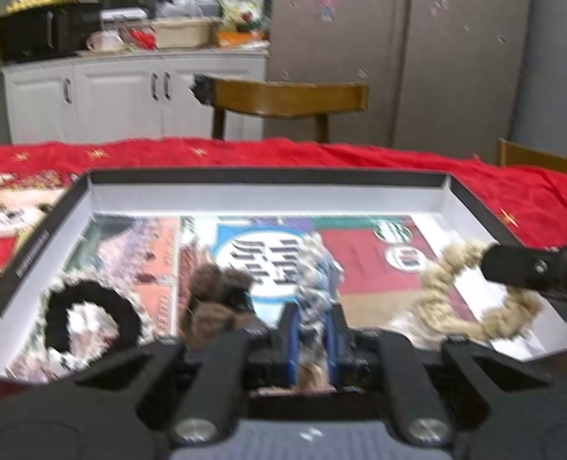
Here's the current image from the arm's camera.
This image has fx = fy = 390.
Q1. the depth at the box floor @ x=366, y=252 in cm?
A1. 28.1 cm

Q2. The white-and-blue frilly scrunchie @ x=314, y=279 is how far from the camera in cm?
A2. 14.5 cm

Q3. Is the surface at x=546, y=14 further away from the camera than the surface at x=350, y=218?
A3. Yes

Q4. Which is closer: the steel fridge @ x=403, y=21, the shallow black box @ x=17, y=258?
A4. The shallow black box

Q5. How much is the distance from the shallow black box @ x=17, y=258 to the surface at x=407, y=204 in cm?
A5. 30.6 cm

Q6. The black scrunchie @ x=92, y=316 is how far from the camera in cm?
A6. 20.1 cm

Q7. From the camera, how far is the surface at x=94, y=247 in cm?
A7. 26.9 cm

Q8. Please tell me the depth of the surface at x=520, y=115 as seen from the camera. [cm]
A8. 130.6 cm

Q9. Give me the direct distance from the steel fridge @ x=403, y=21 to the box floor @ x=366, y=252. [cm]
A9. 116.8 cm

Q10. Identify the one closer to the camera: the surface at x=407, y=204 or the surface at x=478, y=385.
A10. The surface at x=478, y=385

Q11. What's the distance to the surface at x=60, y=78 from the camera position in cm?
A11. 155.4 cm

